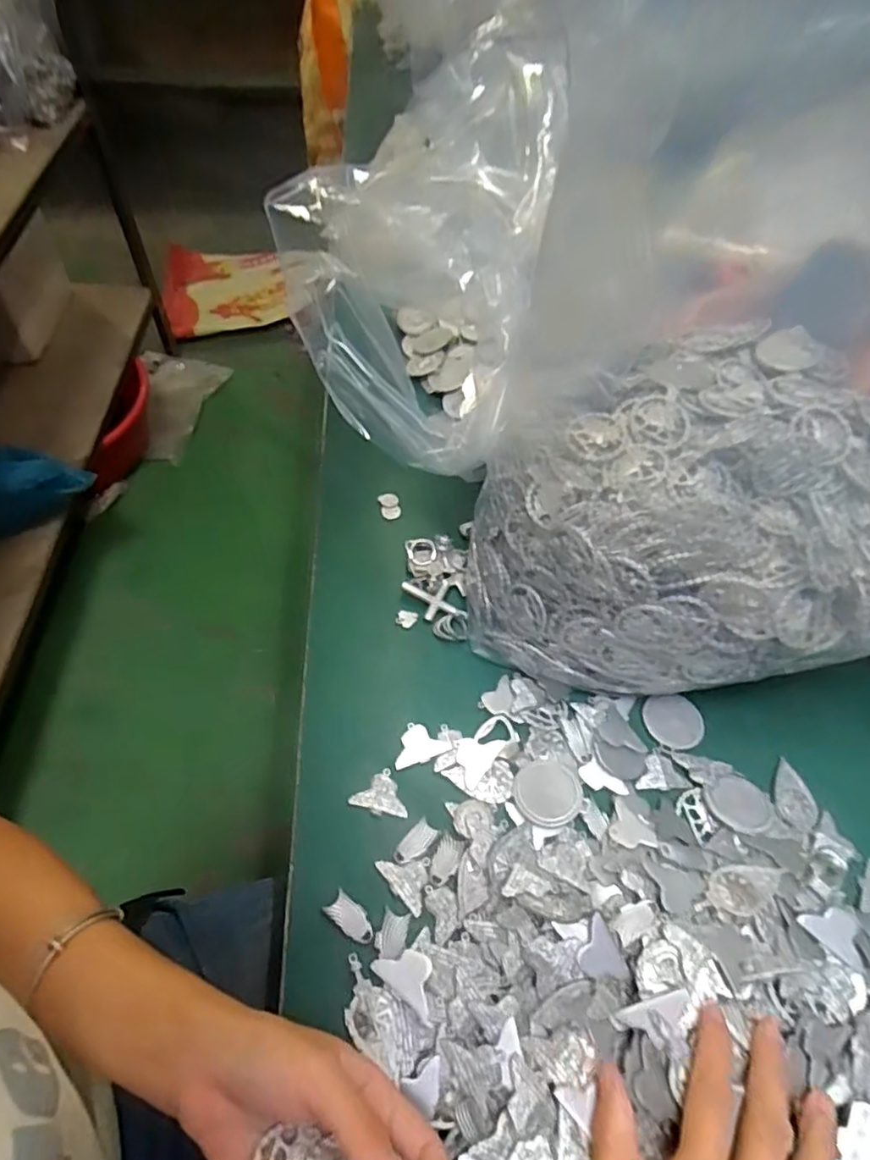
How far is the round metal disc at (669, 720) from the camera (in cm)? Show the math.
Opposite edges: (643, 722), (704, 722)
Actual size ≈ 4.1 cm
Size in pixels = 704 - 643 = 61 px
Focal length ≈ 610 px
Distance = focal length · actual size / size in pixels = 610 · 4.1 / 61 = 41.0 cm
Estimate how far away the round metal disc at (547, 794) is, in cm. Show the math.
Opposite edges: (512, 793), (583, 793)
Actual size ≈ 4.4 cm
Size in pixels = 583 - 512 = 71 px
Distance = focal length · actual size / size in pixels = 610 · 4.4 / 71 = 37.8 cm
